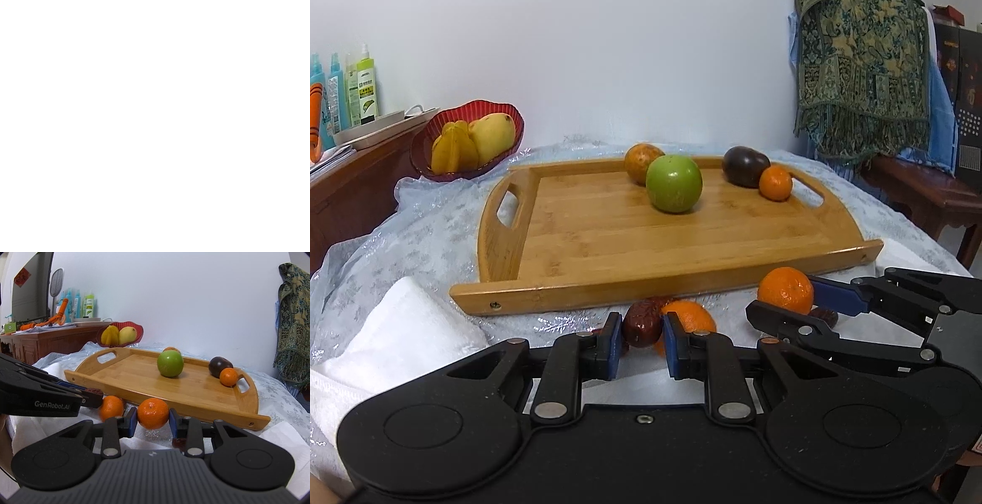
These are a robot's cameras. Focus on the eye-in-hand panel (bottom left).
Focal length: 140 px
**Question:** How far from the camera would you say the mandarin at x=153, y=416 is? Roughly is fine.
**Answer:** 126 millimeters

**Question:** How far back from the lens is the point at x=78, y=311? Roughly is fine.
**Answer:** 695 millimeters

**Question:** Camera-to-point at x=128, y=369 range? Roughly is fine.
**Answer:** 341 millimeters

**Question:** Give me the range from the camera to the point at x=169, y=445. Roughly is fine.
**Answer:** 155 millimeters

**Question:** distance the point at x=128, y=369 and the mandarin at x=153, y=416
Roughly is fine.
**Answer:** 229 millimeters

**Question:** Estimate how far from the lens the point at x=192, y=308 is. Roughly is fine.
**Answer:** 672 millimeters

